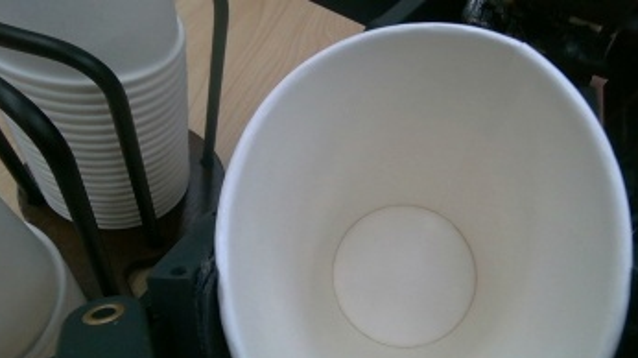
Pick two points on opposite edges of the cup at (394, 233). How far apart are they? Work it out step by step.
Actual size ≈ 7.0 cm
Endpoints: (216, 233), (629, 233)
Size in the image = 629 − 216 = 413 px
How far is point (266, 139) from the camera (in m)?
0.076
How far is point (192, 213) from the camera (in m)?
0.234
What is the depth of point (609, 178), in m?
0.066
